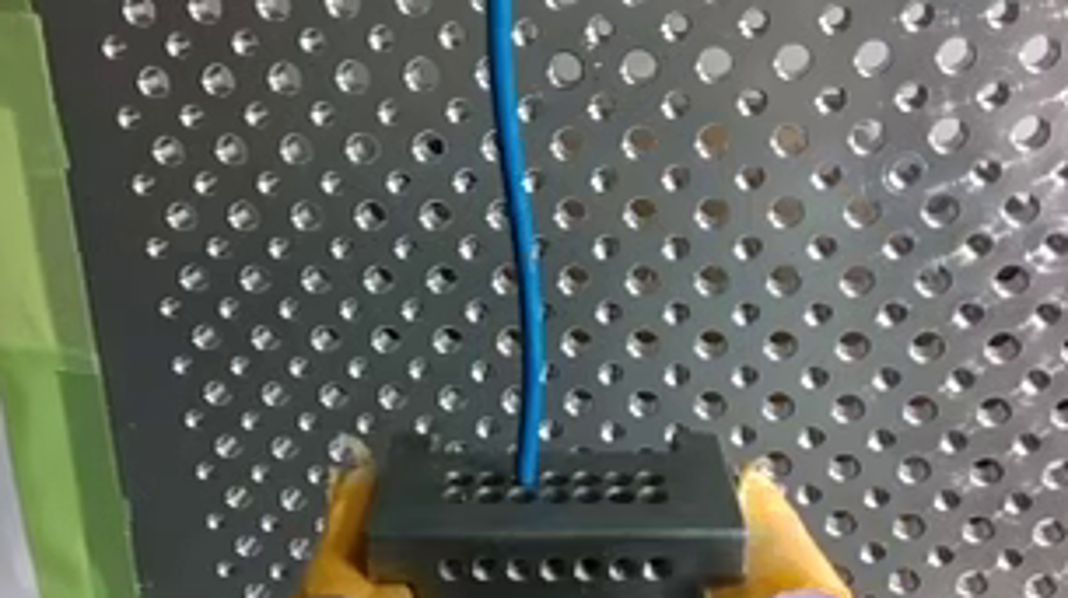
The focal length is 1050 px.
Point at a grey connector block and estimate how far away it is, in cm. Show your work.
Location: (607, 543)
Edges: (368, 531), (739, 522)
Apparent size = √((739 − 368)² + (531 − 522)²) = 371 px
Actual size ≈ 4.0 cm
Depth = focal length × actual size ÷ apparent size = 1050 × 4.0 ÷ 371 = 11.3 cm
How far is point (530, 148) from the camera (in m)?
0.296
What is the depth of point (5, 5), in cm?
30.4
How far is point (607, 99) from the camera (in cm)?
29.0
